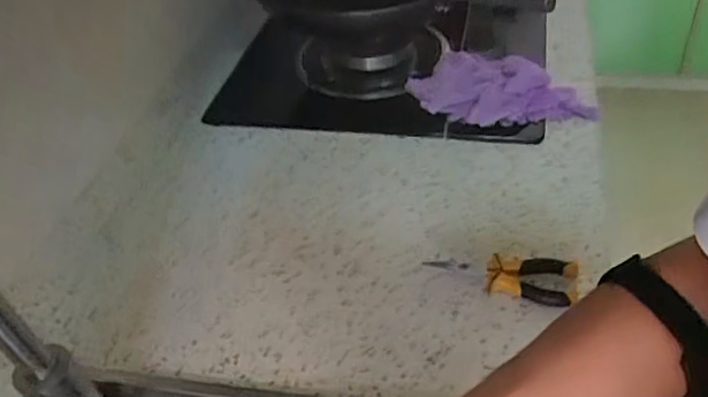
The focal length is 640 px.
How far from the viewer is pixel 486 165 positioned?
30.63 inches

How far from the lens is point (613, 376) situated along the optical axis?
1.120 feet

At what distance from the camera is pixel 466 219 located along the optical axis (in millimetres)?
714

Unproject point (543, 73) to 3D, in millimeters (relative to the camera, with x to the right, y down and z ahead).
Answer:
(257, -170, 847)

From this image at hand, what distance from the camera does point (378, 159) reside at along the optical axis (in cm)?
80.2

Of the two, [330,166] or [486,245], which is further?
[330,166]

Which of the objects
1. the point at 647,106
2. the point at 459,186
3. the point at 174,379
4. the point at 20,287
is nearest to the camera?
the point at 174,379

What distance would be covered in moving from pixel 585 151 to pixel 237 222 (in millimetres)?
430

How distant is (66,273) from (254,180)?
0.757 feet

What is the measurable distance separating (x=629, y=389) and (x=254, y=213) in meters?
0.503

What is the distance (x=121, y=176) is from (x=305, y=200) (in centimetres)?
21.8

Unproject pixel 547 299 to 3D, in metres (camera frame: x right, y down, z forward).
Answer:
(0.190, 0.100, 0.619)

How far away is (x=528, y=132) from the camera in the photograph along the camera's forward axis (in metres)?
0.800

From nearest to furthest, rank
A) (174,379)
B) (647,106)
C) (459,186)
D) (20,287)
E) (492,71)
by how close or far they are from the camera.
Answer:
(174,379), (20,287), (459,186), (492,71), (647,106)

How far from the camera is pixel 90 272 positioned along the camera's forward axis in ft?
2.327

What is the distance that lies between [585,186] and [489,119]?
0.495ft

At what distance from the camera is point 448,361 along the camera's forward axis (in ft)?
1.942

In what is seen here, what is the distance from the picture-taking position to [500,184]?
75.2cm

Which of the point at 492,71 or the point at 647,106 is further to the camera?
the point at 647,106

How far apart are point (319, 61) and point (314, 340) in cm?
44.1

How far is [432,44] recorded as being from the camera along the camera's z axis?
3.017 ft

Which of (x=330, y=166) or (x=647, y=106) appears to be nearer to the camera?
(x=330, y=166)

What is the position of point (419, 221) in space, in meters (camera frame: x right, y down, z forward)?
(0.074, 0.026, 0.719)
